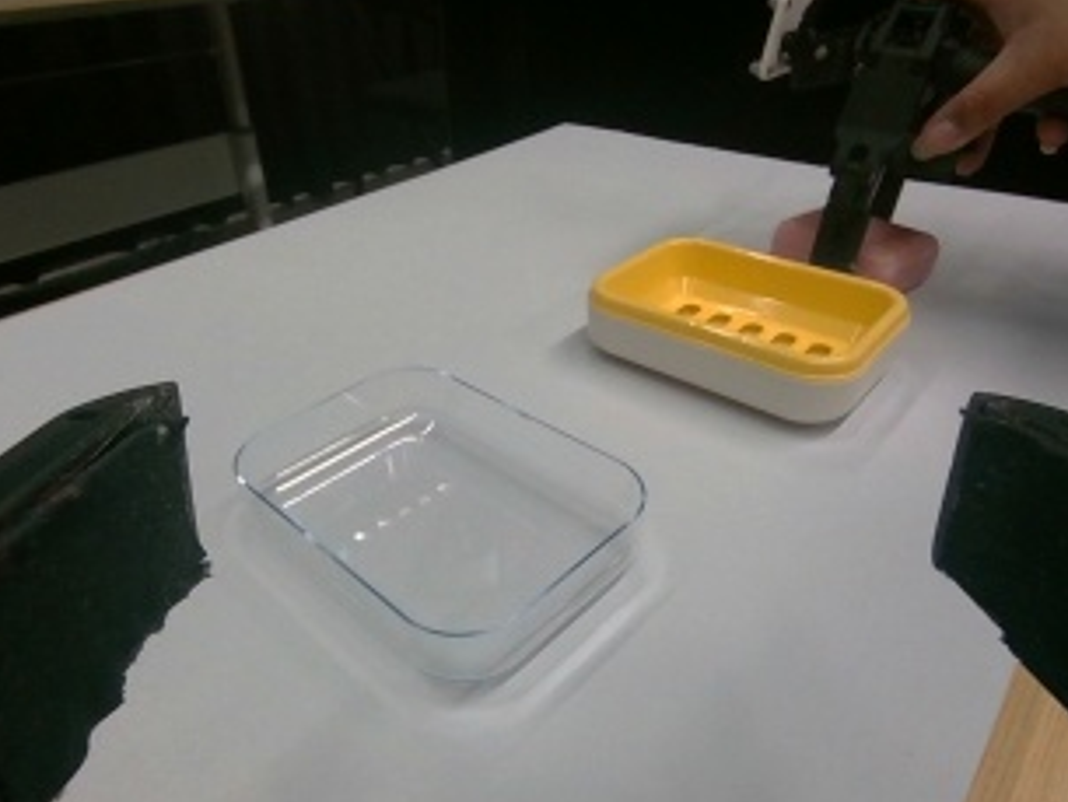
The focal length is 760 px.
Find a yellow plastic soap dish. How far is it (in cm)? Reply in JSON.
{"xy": [702, 337], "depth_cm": 32.6}
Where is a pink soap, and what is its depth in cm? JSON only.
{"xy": [898, 250], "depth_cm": 41.2}
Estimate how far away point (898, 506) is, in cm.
28.0
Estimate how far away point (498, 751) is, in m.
0.205
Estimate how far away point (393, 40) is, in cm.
247.7
